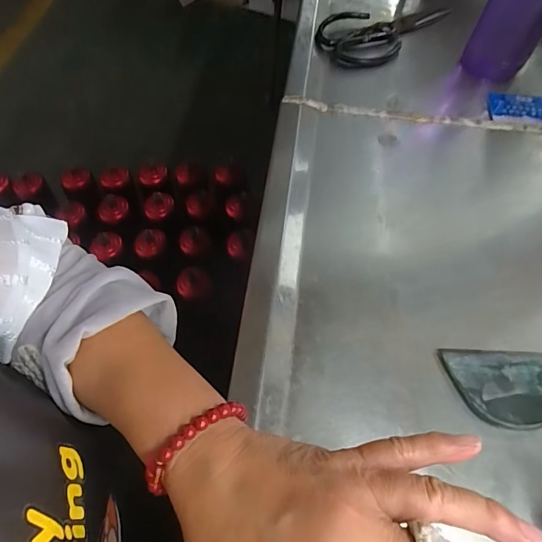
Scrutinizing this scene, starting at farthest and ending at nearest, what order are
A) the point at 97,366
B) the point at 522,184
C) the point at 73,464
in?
the point at 522,184
the point at 97,366
the point at 73,464

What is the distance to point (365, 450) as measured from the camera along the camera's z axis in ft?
0.734

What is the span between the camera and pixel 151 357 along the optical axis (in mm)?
254

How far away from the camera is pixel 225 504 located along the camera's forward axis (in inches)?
7.52

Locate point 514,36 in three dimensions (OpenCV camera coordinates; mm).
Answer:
(268, -266, 547)

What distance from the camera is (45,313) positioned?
0.260 m

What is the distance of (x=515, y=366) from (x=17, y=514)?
1.157 ft

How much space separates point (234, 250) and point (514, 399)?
2.084 feet

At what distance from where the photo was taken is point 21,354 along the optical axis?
0.266 m

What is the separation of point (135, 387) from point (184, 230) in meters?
0.723

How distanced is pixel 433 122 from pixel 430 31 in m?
0.223

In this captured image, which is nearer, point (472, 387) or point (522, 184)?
point (472, 387)

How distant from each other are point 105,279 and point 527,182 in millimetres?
480

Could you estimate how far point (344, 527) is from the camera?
0.178m

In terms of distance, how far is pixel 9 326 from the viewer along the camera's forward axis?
0.247 meters

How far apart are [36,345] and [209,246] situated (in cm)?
65.9

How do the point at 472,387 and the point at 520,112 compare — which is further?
the point at 520,112

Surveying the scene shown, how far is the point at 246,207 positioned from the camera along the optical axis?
989 mm

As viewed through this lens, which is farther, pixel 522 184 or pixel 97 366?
pixel 522 184

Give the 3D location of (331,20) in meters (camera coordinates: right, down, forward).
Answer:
(0.075, -0.343, 0.619)

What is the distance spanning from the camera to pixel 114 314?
260mm

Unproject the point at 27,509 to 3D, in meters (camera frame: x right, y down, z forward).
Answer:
(-0.105, 0.103, 0.168)

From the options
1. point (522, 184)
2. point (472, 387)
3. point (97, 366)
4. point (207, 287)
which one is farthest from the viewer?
point (207, 287)
